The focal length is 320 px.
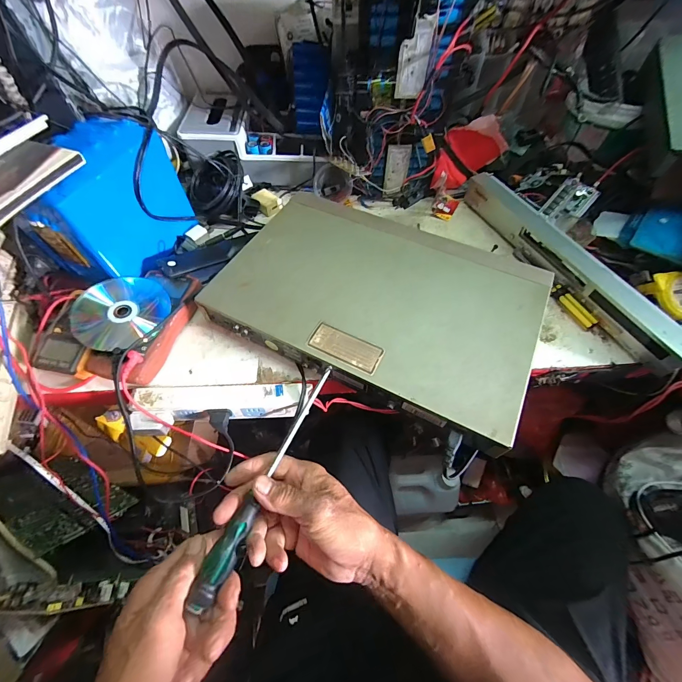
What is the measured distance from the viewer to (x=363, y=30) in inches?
17.24

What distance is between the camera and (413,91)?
0.450m

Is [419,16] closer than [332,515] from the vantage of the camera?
No

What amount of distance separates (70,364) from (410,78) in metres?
0.578

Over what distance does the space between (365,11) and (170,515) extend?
36.66 inches

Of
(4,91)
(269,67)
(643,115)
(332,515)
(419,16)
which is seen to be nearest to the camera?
(332,515)

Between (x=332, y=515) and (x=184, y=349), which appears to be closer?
(x=332, y=515)

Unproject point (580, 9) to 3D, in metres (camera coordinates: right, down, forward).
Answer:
(0.391, -0.540, 0.526)

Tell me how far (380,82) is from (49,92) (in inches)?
19.67

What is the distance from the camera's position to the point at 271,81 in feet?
1.915

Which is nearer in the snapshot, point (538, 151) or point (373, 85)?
point (373, 85)

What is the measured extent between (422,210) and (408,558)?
551 millimetres

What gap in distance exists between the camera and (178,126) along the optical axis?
563 mm

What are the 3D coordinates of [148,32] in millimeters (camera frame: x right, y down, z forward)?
(-323, -519, 542)

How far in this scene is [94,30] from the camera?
49.9 centimetres

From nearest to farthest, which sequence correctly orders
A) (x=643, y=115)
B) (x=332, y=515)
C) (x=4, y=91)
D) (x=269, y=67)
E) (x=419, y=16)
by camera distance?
(x=332, y=515) < (x=419, y=16) < (x=4, y=91) < (x=643, y=115) < (x=269, y=67)

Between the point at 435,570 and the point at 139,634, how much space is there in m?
0.247

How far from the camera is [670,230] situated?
0.460m

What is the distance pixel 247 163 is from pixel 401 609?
0.683 meters

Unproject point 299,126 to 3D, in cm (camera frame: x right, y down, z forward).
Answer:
(-7.6, -39.3, 59.2)

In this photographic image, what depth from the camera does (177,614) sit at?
0.248 m

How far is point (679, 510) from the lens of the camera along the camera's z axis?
464mm

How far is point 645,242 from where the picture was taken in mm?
464
